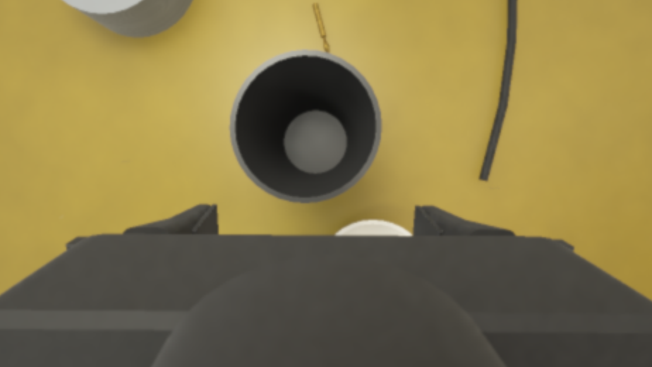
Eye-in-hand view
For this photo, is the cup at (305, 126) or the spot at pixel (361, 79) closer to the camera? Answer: spot at pixel (361, 79)
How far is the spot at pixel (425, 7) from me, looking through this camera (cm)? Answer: 29.6
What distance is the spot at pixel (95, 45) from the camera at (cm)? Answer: 30.4
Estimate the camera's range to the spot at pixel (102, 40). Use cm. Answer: 30.3
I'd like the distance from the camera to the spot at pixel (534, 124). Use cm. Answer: 29.8
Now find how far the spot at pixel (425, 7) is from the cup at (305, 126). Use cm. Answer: 13.8
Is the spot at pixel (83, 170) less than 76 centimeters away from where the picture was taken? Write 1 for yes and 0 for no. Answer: 1
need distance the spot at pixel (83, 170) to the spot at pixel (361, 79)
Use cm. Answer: 26.6
